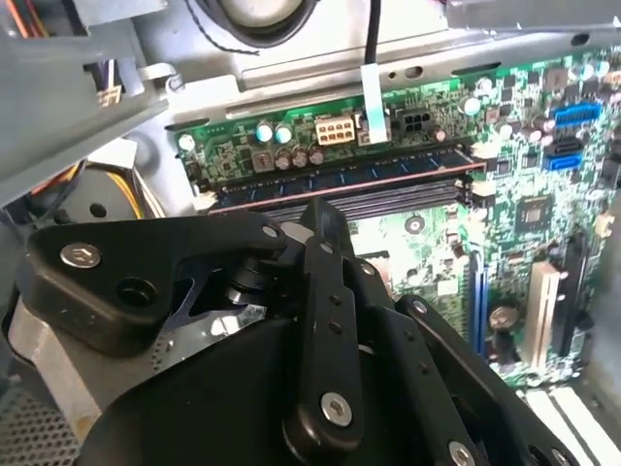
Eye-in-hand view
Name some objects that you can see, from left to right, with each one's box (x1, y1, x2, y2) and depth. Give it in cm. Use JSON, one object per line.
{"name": "black cable", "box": [82, 63, 107, 91], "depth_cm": 16.9}
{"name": "yellow wire", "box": [107, 172, 143, 219], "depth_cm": 21.4}
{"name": "green computer motherboard", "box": [173, 48, 621, 387], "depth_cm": 19.7}
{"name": "black cable", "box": [196, 0, 319, 49], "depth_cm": 18.9}
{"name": "black cable", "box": [365, 0, 381, 64], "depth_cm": 17.4}

